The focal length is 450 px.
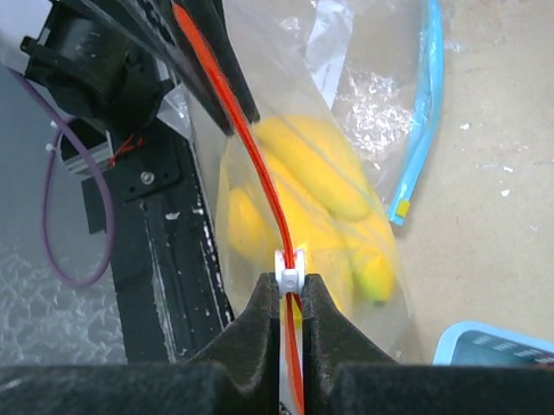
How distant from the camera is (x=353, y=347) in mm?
83

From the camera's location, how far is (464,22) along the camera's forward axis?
437 mm

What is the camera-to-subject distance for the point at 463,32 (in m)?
0.435

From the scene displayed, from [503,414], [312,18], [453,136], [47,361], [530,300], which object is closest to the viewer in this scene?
[503,414]

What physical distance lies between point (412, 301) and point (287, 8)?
0.344 m

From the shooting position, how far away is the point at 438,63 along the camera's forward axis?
1.385 ft

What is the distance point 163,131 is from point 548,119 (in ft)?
1.230

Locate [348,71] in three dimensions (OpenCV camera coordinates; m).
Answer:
(0.073, -0.138, 0.459)

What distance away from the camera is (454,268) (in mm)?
369

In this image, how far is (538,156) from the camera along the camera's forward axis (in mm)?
377

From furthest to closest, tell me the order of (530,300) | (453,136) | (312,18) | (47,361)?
(312,18), (47,361), (453,136), (530,300)

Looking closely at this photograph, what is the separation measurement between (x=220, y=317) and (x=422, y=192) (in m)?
0.217

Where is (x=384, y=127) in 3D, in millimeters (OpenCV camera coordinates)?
(103, -76, 428)

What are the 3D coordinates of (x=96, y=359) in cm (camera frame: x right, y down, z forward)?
(-17.7, 14.9, 43.5)

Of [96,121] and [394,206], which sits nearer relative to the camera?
[394,206]

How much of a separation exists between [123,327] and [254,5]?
37.8 cm

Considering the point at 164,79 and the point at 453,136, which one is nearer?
the point at 453,136

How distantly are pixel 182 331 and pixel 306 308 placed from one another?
338 mm

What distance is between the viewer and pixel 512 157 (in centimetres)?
38.3

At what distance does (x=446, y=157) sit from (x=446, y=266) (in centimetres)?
9.9

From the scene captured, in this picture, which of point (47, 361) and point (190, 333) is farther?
point (47, 361)

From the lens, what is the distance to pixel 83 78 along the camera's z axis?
38.3 cm

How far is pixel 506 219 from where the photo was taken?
0.369 meters
